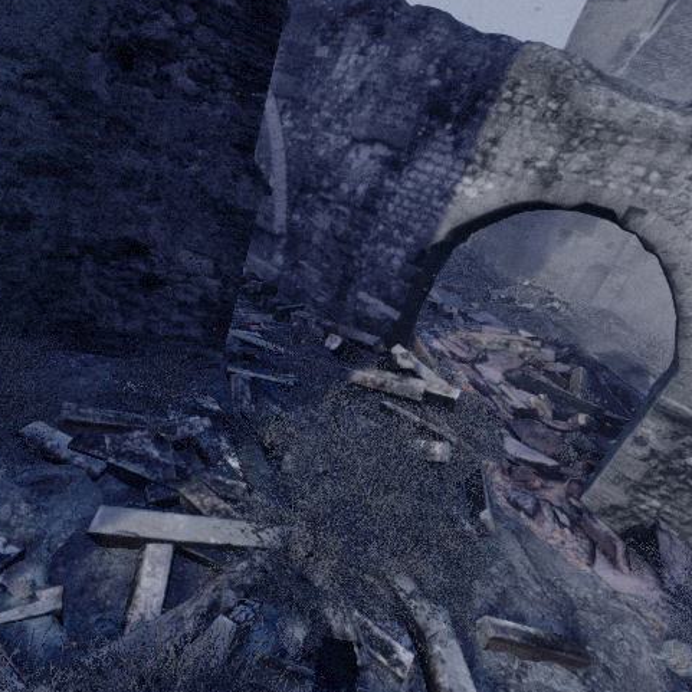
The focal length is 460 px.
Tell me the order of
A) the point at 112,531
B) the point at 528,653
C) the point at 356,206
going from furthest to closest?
the point at 356,206 > the point at 528,653 > the point at 112,531

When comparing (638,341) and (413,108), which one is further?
(638,341)

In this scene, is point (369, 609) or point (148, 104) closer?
point (369, 609)

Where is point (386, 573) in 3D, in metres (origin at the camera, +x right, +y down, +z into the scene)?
(0.27, 1.63, 3.35)

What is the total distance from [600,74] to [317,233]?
3.79 meters

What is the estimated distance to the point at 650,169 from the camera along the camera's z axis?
15.5 ft

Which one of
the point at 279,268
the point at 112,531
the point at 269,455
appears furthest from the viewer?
the point at 279,268

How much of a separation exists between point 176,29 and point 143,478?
3.62 meters

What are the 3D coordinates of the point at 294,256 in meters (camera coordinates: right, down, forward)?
(-0.86, -1.42, 7.26)

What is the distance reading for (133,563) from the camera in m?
2.78

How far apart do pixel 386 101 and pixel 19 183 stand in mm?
4448

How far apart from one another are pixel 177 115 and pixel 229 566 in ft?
12.1

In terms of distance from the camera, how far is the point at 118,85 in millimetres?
3683

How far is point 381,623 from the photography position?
310cm

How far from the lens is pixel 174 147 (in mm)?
4042

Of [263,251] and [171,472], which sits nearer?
[171,472]

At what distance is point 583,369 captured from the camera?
8.36m

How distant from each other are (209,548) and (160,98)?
3.67m

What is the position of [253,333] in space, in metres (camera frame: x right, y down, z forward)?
(-1.30, -0.18, 6.23)

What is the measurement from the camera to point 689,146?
4554mm

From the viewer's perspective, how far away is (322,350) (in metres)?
6.17

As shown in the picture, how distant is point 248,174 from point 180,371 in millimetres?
2042

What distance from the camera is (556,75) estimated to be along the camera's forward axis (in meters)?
5.05
